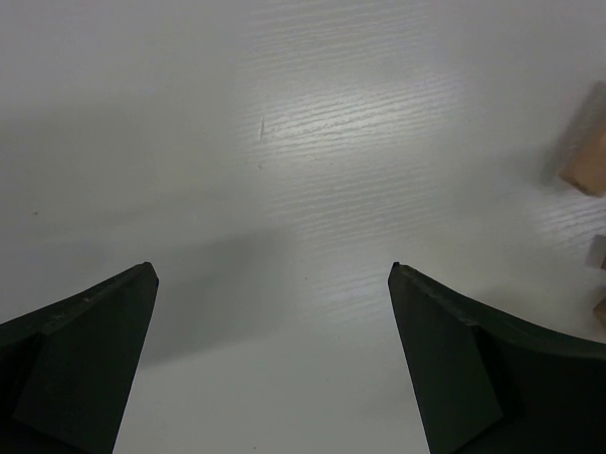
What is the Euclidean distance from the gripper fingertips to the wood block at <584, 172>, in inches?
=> 9.4
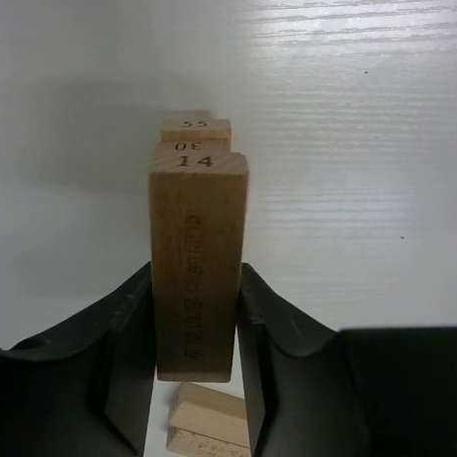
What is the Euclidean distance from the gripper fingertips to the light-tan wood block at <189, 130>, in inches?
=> 2.1
